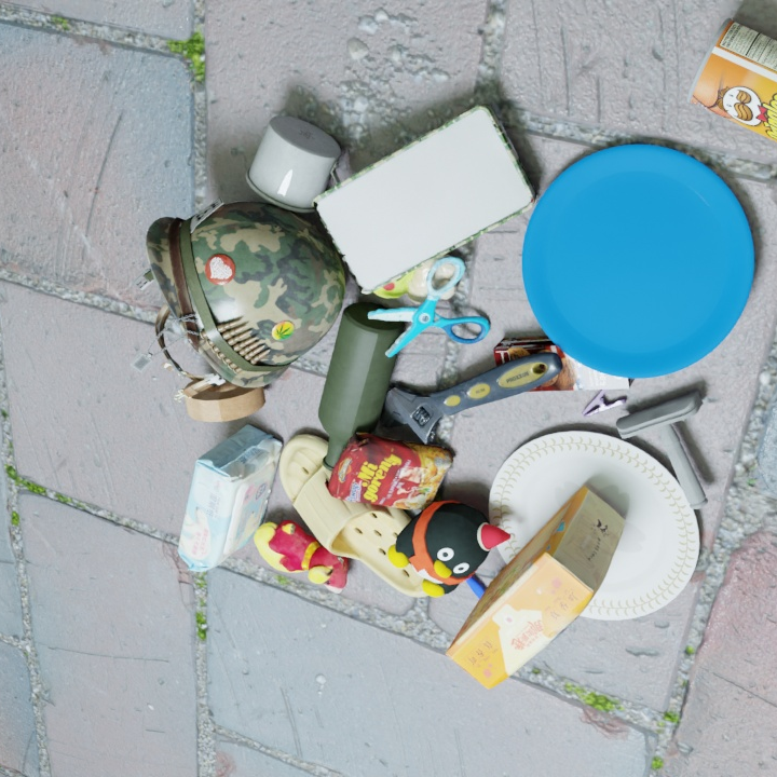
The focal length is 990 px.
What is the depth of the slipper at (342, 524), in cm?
121.3
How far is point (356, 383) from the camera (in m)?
1.096
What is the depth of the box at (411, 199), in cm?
99.0
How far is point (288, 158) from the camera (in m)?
1.003
